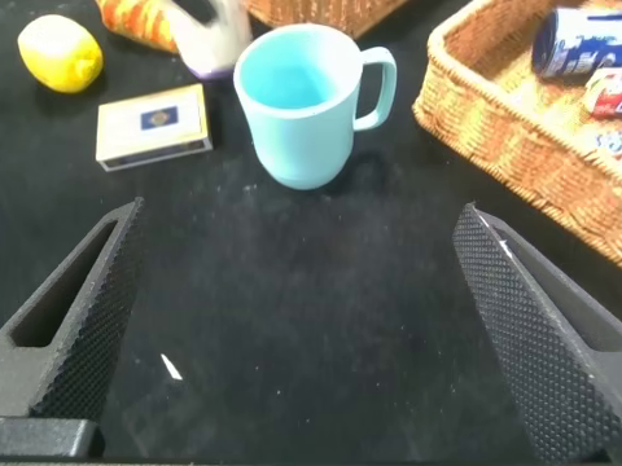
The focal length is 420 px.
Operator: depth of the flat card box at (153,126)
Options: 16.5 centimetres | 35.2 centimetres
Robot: 35.2 centimetres
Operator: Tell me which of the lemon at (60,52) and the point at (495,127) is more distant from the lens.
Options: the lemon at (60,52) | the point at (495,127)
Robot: the lemon at (60,52)
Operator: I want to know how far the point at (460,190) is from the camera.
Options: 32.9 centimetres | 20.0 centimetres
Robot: 32.9 centimetres
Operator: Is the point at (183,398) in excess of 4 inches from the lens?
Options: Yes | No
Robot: Yes
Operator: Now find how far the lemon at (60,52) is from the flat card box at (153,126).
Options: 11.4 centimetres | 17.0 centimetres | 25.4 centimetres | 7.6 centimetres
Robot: 11.4 centimetres
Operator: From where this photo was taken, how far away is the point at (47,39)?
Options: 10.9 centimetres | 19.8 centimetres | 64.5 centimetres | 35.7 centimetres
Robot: 35.7 centimetres
